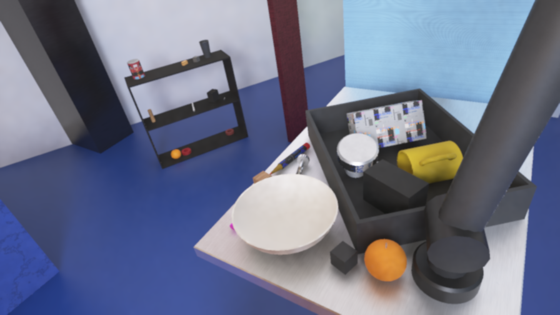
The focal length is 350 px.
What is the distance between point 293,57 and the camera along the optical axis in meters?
2.264

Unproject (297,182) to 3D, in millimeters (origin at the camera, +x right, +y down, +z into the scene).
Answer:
(35, 52, 705)

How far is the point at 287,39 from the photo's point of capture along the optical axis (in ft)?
7.088

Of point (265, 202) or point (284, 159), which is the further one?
point (284, 159)

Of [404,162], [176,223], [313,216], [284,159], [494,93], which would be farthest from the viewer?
[176,223]

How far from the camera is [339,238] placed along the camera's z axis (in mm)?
625

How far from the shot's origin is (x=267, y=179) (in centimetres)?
70.4

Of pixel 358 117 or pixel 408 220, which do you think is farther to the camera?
pixel 358 117

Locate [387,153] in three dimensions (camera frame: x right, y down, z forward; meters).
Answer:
(0.248, -0.009, 0.803)

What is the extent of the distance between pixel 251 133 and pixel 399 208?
2.144m

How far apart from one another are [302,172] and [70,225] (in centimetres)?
190.2

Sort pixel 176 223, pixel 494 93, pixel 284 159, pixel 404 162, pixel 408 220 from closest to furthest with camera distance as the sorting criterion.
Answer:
1. pixel 494 93
2. pixel 408 220
3. pixel 404 162
4. pixel 284 159
5. pixel 176 223

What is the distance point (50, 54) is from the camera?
2306 mm

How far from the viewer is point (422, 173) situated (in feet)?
2.155

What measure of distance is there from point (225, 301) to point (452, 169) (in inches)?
48.02

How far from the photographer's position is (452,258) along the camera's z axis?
0.453 meters

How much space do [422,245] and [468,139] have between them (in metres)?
0.288

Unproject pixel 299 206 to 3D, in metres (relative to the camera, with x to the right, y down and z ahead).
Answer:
(0.038, 0.098, 0.695)

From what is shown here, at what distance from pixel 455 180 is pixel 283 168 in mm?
437

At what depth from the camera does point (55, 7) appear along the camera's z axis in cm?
227.3

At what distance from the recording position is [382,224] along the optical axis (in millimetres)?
558

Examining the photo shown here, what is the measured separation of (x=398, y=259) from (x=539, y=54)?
32.4 centimetres

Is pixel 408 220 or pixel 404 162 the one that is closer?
pixel 408 220
